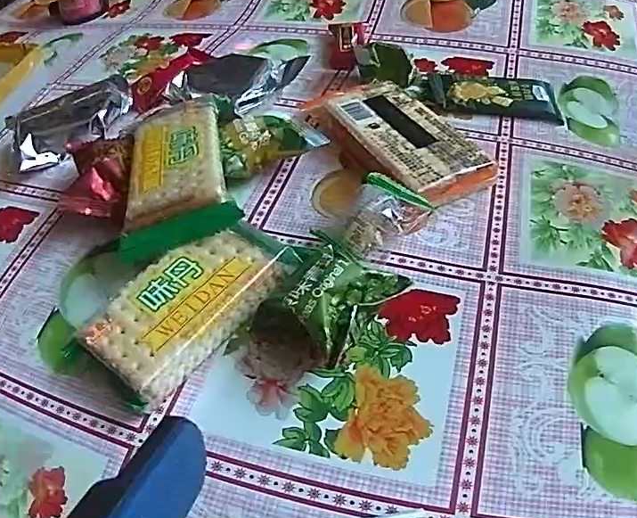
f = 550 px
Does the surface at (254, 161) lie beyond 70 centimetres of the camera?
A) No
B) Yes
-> A
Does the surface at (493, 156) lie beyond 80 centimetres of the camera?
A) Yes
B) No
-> B
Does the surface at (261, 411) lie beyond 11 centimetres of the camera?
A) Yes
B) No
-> A
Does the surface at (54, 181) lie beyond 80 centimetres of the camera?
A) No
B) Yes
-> A
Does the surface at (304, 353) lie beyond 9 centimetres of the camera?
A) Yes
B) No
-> A
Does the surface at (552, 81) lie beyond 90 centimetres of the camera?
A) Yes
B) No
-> B
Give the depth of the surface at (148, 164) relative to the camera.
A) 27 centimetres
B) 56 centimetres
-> A
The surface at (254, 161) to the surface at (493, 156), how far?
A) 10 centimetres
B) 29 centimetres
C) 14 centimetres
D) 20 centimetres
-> C
